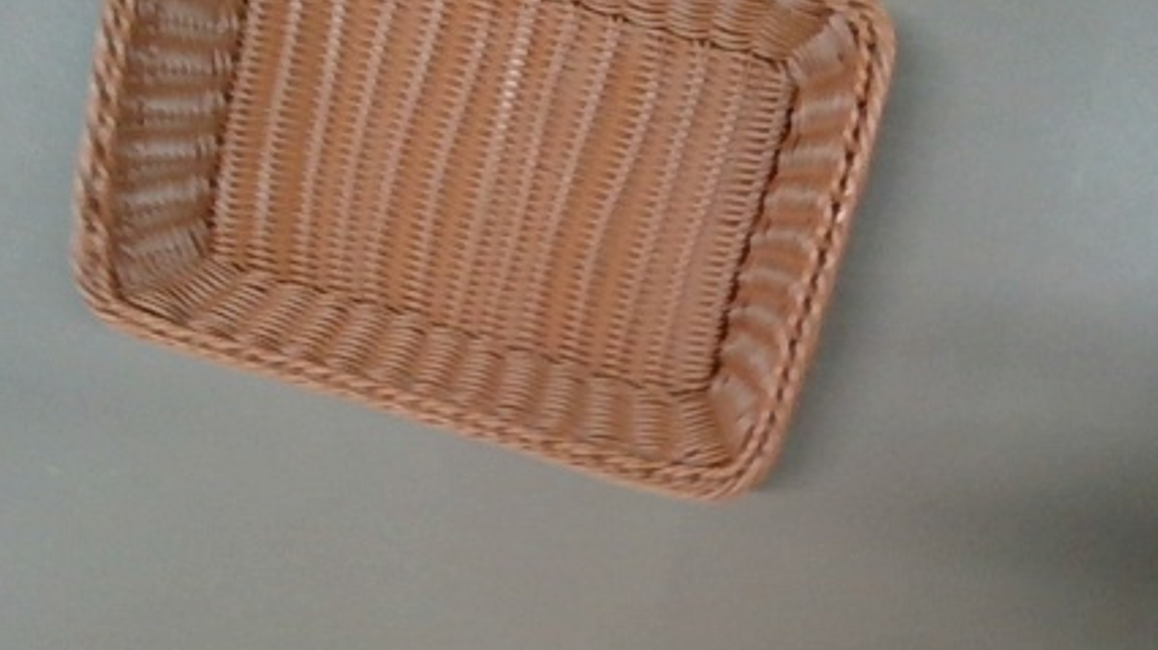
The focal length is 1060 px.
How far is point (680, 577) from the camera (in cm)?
57.7
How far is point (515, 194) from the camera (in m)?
0.533
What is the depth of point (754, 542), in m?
0.571
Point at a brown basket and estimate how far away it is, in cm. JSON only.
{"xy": [482, 150], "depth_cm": 52.9}
